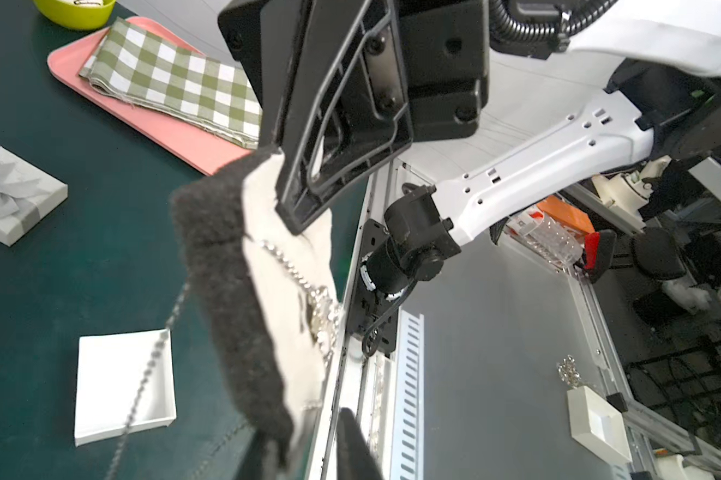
Prompt: Do you need to move left to be aligned with the small white gift box @ 1,195?
Response: Yes.

Prompt: What is the remaining forward travel for the fingers to reach the small white gift box @ 1,195 in inches? Number only.
Response: 9.9

